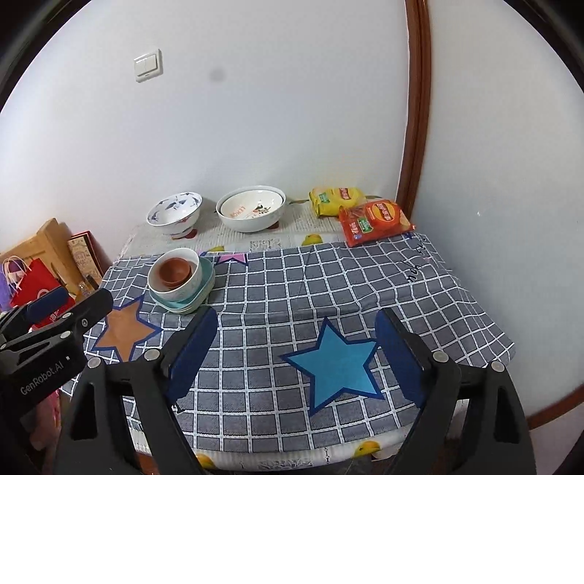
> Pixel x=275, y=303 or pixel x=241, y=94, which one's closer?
Pixel x=275, y=303.
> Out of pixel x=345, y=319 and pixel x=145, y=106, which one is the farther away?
Pixel x=145, y=106.
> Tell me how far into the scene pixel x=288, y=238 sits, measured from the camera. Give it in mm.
574 millimetres.
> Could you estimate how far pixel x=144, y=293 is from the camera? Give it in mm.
431 millimetres.
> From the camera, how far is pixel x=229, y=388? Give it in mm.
297 millimetres.
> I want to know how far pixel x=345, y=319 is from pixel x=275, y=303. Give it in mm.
140 millimetres.
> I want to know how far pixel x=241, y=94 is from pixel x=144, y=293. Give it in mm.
578 millimetres.
